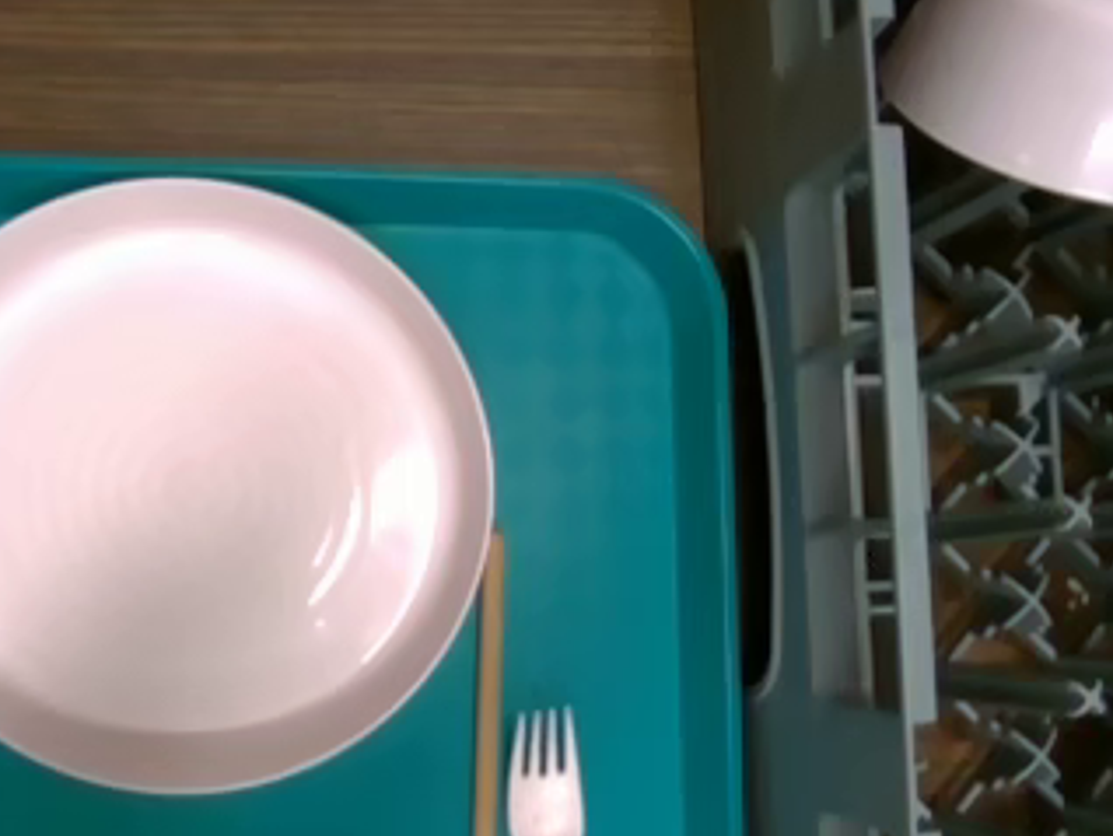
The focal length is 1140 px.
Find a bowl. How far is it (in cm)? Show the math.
Pixel: (180, 466)
Opposite edges: (176, 180), (176, 792)
Apparent span = 792 − 180 = 612 px
True span ≈ 18.5 cm
Distance = focal length × true span ÷ apparent span = 1140 × 18.5 ÷ 612 = 34.5 cm
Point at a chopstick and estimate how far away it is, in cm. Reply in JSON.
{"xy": [491, 571], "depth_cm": 37.6}
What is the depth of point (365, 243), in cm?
35.2
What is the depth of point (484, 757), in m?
0.375
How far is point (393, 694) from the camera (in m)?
0.357
